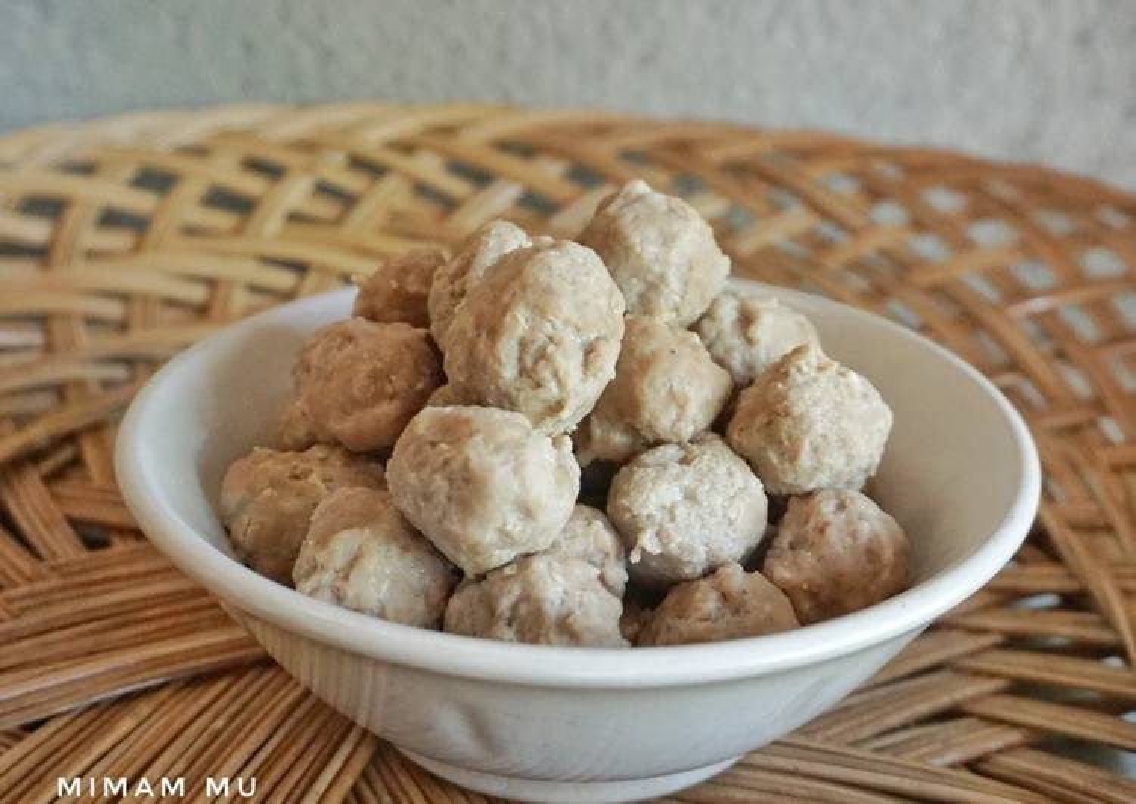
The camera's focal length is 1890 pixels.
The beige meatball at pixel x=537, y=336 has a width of 2.9 cm.
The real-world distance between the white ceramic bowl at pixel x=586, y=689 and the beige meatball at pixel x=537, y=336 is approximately 6.6 cm.
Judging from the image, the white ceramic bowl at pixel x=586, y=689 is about 14.1 cm long.
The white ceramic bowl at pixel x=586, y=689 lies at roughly 29.0 cm from the camera.
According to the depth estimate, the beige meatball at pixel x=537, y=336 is 32.4 cm from the camera.
